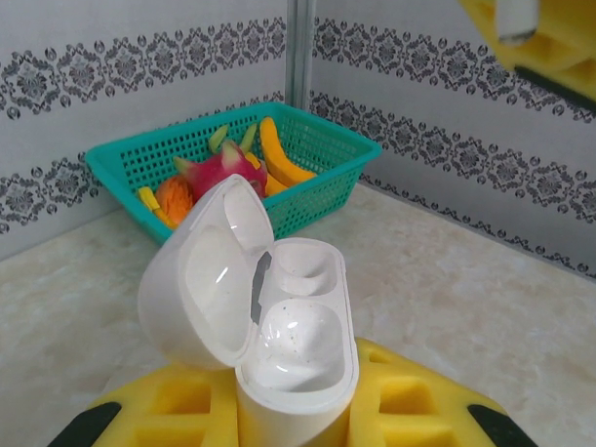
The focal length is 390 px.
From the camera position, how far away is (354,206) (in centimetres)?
62.7

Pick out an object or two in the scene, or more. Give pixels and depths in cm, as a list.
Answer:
- open white charging case (297, 327): 7.5 cm

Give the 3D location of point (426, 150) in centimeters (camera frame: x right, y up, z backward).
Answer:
(22.3, 12.6, -66.7)

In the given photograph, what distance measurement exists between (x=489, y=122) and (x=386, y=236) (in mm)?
235

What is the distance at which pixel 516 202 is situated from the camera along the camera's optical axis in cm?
60.6

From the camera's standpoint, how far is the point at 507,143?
1.896ft

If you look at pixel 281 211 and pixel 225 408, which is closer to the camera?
pixel 225 408

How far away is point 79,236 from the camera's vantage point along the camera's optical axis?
52.9 cm

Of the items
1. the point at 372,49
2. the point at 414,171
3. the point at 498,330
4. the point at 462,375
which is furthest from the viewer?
the point at 414,171

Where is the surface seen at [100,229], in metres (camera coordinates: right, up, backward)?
(-0.284, -0.009, -0.544)

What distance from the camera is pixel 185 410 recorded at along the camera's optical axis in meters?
0.07

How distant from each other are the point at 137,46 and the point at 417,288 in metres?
0.49

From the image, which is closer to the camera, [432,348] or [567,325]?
[432,348]

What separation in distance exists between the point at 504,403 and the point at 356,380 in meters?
0.38

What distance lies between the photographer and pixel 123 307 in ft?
1.42

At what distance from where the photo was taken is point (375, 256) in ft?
1.74

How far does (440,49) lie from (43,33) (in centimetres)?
53.2

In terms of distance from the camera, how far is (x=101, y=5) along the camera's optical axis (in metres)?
0.46
